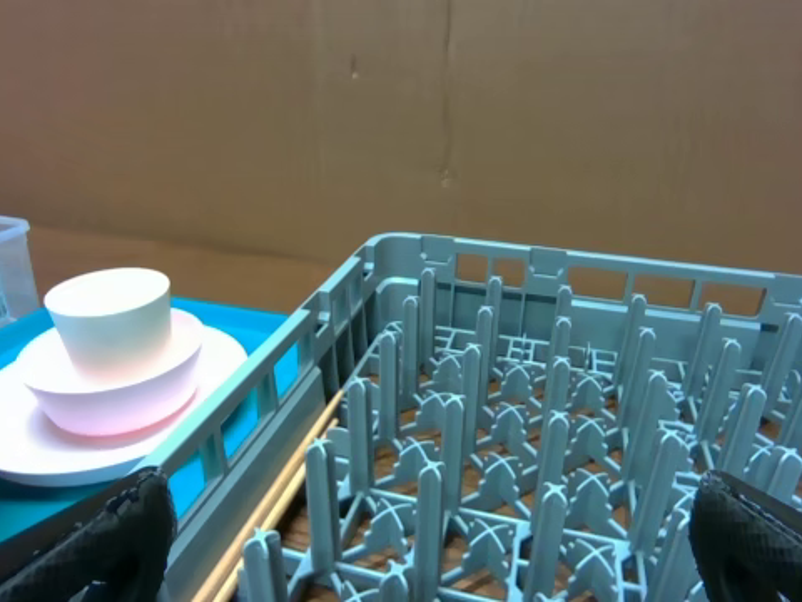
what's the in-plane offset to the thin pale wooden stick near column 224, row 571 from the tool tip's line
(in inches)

left 4 inches, then down 6 inches

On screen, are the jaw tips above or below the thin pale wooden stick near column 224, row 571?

above

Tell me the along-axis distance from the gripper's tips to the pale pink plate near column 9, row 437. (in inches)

8 inches

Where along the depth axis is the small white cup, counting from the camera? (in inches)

14 inches

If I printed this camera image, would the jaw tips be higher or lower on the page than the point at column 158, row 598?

higher

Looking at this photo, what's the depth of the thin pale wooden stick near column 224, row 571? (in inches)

10 inches

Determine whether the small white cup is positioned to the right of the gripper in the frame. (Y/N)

N

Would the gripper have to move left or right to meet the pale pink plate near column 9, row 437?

left

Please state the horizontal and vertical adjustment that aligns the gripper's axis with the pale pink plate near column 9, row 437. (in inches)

left 11 inches, then down 6 inches

